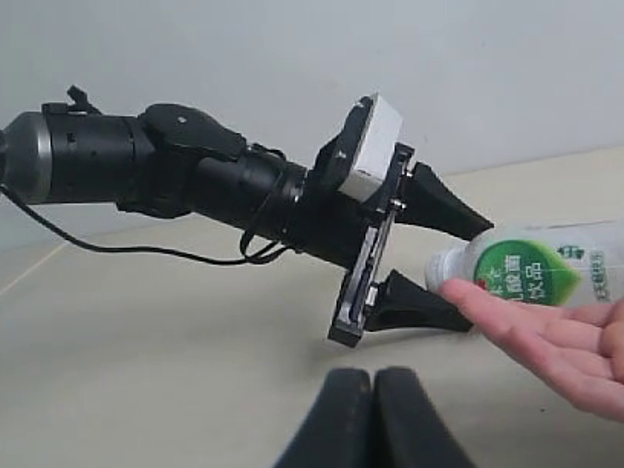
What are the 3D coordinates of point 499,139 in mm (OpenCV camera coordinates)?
(186, -93, 735)

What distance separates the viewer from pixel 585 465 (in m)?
0.386

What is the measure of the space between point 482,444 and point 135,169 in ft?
0.877

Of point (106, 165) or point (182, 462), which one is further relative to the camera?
point (182, 462)

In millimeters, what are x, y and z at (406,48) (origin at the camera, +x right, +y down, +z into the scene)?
(91, -180, 722)

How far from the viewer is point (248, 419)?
1.788 feet

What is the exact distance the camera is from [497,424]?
17.22 inches

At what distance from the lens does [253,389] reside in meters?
0.578

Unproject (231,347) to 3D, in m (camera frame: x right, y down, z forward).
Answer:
(-0.067, 0.096, 0.647)

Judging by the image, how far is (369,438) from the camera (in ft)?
0.318

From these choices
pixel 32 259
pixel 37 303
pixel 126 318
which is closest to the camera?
pixel 126 318

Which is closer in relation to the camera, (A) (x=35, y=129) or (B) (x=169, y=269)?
(A) (x=35, y=129)

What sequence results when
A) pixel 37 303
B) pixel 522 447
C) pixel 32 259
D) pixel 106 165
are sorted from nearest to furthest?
pixel 522 447, pixel 106 165, pixel 37 303, pixel 32 259

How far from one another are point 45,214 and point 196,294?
0.414 m

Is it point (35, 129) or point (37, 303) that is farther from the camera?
point (37, 303)

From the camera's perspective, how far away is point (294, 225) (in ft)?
1.617

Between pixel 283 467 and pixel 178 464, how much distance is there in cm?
47.4

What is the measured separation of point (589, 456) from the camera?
39.0 cm

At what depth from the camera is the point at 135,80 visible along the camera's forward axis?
87.7cm

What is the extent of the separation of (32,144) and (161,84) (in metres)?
0.429

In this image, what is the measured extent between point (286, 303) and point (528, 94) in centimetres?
29.8

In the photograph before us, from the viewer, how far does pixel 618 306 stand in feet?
1.099

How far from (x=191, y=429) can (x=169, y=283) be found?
0.931ft
